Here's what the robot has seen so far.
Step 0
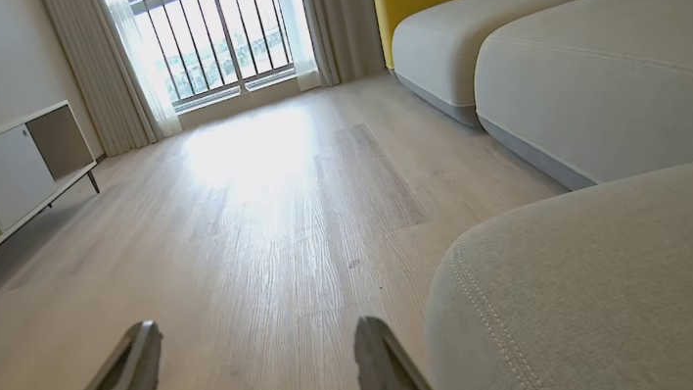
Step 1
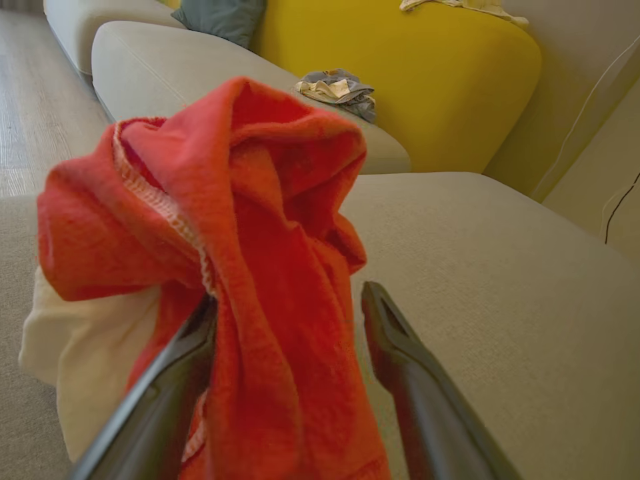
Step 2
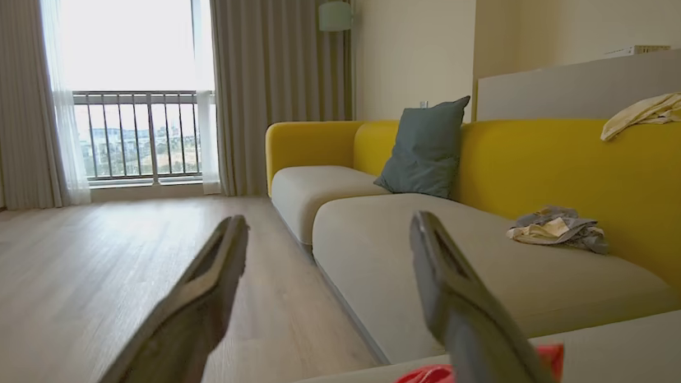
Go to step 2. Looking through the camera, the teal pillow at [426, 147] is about 67.1 inches away.
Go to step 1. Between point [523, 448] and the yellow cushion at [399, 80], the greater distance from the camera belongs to the yellow cushion at [399, 80].
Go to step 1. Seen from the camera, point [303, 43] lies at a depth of 44.6 inches.
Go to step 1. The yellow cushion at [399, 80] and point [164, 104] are 24.2 inches apart.
